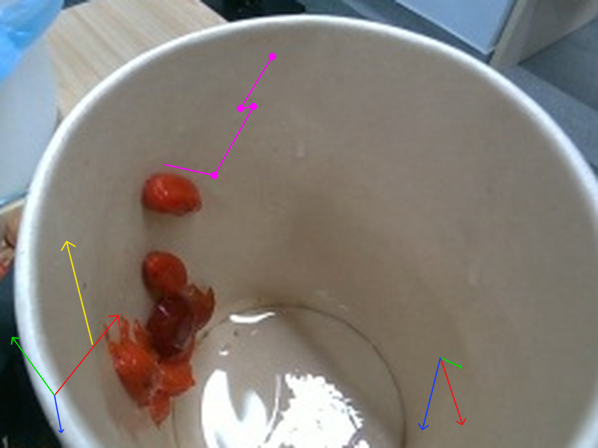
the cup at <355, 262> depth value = 15.0 centimetres.
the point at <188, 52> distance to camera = 8.8 centimetres.
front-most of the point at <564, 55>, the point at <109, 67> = The point at <109, 67>.
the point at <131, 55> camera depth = 55.3 centimetres.
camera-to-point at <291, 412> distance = 14.9 centimetres.
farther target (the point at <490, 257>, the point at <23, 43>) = The point at <23, 43>.
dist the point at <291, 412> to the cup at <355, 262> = 4.5 centimetres.
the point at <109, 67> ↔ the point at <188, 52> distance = 50.3 centimetres.
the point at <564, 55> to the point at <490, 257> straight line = 187.2 centimetres.
